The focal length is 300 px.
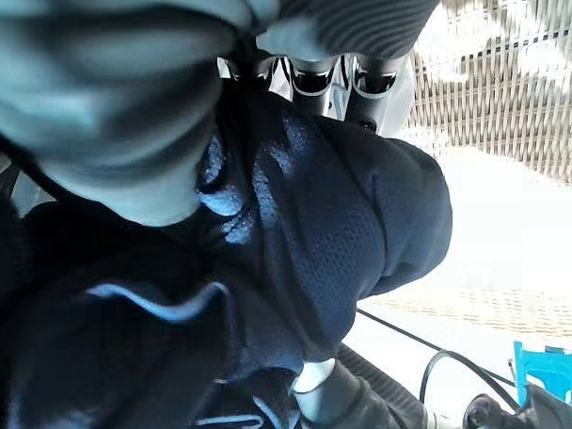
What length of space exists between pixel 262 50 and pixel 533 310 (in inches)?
16.50

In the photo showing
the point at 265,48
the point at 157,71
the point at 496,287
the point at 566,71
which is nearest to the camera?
the point at 157,71

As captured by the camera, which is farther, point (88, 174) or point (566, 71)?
point (566, 71)

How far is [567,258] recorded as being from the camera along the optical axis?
318mm

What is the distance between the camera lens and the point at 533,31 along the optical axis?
253 mm

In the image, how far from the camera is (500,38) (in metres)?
0.267

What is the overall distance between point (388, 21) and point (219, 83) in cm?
3.9

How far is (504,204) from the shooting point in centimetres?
32.6

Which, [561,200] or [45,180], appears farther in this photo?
[561,200]

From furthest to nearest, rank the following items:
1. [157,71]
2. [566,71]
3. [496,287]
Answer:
[496,287] > [566,71] > [157,71]

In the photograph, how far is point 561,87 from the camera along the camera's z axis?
26.2 cm

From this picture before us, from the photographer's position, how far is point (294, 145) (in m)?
0.072

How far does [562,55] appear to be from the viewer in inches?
9.87

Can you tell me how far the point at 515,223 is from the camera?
329 mm

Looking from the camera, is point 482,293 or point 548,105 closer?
point 548,105

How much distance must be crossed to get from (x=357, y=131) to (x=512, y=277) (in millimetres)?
372

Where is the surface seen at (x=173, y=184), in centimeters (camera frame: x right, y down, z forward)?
(-2.4, -0.6, 6.3)

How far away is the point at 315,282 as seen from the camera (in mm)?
71

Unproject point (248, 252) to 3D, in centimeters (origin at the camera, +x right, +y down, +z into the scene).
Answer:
(-0.9, 0.9, 7.0)

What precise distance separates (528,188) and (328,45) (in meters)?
0.331

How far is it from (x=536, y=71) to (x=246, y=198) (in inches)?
12.44

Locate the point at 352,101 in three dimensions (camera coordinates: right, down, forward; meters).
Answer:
(0.025, -0.043, 0.118)

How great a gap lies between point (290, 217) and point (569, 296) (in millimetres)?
409
